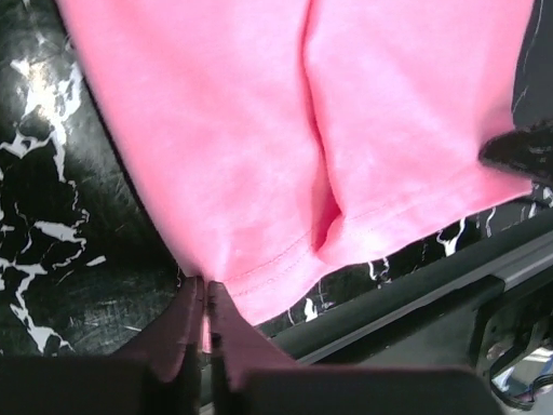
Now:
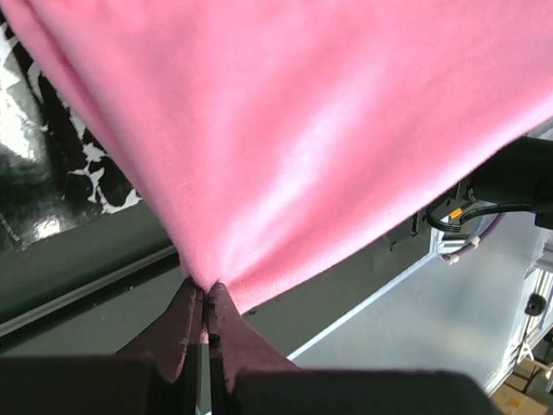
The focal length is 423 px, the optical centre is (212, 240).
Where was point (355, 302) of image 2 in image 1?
out of view
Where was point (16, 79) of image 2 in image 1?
out of view
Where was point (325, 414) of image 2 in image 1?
on the gripper
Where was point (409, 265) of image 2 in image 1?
out of view
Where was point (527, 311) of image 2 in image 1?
out of view
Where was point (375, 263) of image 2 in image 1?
out of view
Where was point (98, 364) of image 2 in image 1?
on the gripper
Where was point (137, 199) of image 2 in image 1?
hidden
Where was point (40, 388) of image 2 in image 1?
on the gripper
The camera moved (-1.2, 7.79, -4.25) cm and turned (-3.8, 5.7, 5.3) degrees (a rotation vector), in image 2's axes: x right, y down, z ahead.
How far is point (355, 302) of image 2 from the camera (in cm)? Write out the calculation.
In image 1: out of view, so can't triangulate
Depth ~ 35.8 cm
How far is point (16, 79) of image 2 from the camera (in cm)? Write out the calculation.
In image 1: out of view, so can't triangulate
Depth ~ 15.9 cm
